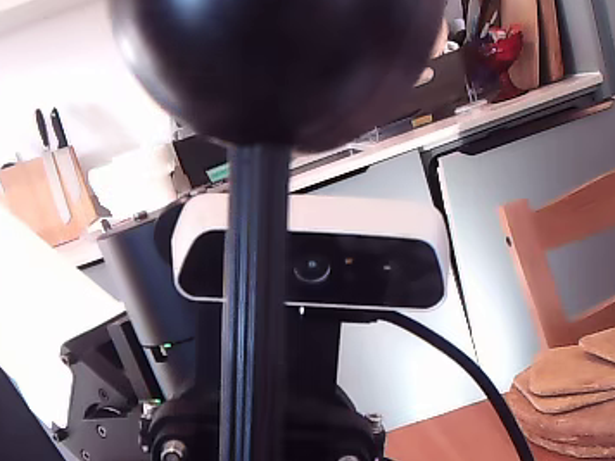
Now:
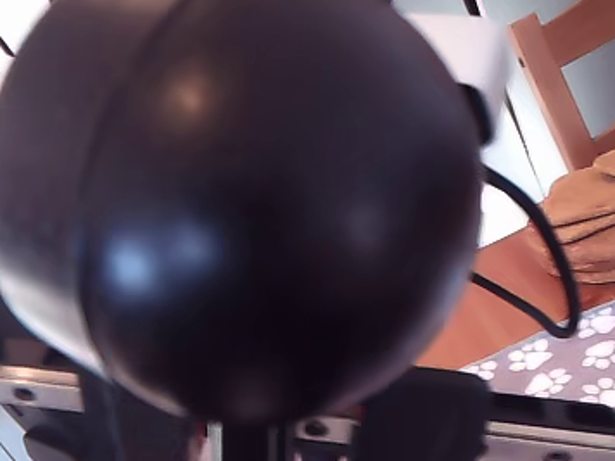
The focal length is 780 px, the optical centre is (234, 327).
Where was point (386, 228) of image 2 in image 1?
moved
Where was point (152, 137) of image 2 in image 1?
moved
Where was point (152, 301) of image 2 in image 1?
moved
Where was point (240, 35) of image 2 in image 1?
moved
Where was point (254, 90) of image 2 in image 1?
moved
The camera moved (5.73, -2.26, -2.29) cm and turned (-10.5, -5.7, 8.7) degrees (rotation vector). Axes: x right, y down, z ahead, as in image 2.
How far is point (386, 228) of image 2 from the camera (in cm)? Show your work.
Match in image 1: it moved, so can't triangulate
Depth by eye ≈ 7.5 cm
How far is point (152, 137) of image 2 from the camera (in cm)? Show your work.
Match in image 1: it moved, so can't triangulate
Depth by eye ≈ 7.2 cm
